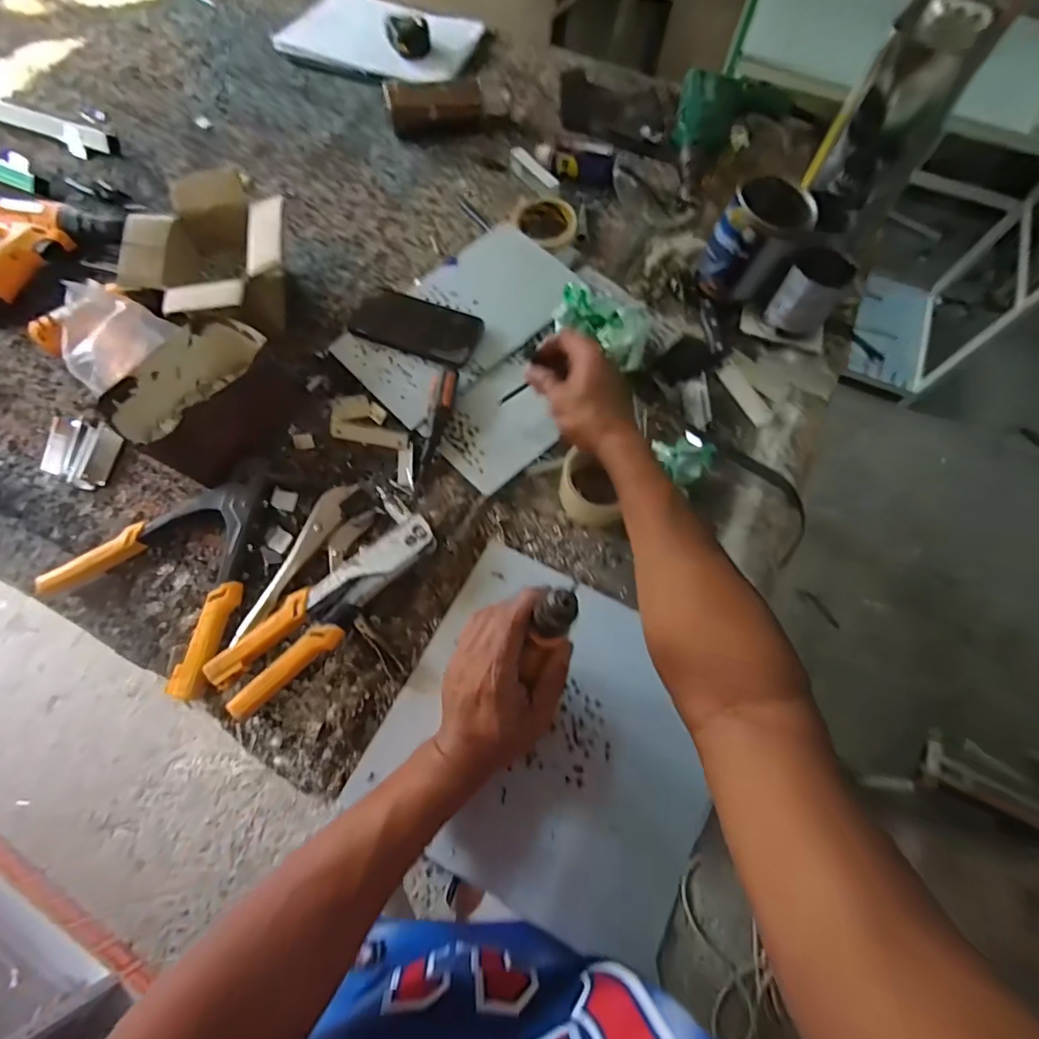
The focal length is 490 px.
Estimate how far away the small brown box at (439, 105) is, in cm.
78.2
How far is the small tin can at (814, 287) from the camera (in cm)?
62.0
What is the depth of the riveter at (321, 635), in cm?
48.4
